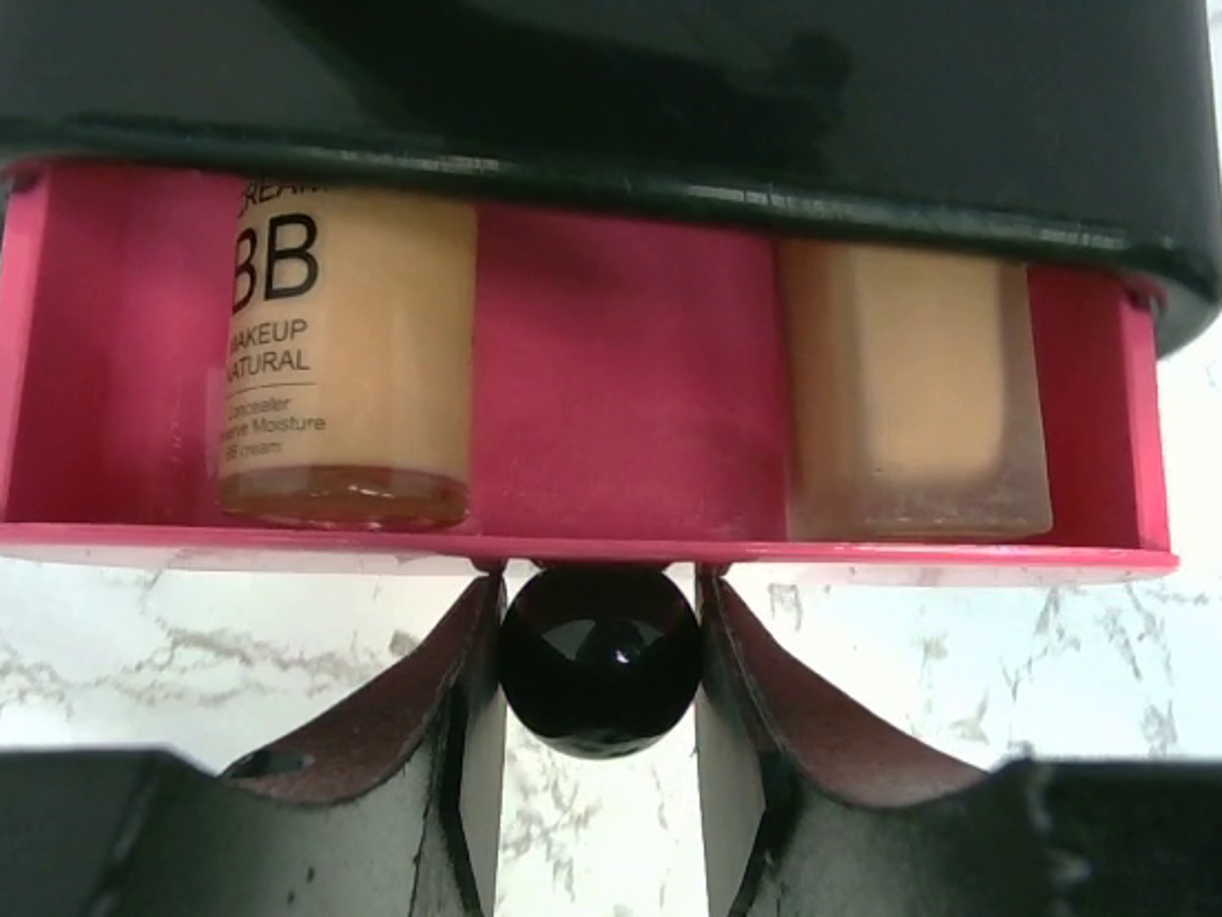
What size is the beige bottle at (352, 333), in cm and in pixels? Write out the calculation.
True size ≈ 4.3 cm
Endpoints: (339, 525), (363, 189)
Apparent size = √((363 - 339)² + (525 - 189)²) = 337 px
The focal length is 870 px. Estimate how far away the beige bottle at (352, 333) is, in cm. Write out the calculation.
Depth = focal length · true size / apparent size = 870 · 4.3 / 337 = 11.1 cm
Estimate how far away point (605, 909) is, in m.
0.264
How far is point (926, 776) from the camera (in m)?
0.070
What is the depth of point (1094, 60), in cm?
12.2
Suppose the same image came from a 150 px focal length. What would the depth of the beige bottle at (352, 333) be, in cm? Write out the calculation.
Depth = focal length · true size / apparent size = 150 · 4.3 / 337 = 1.9 cm
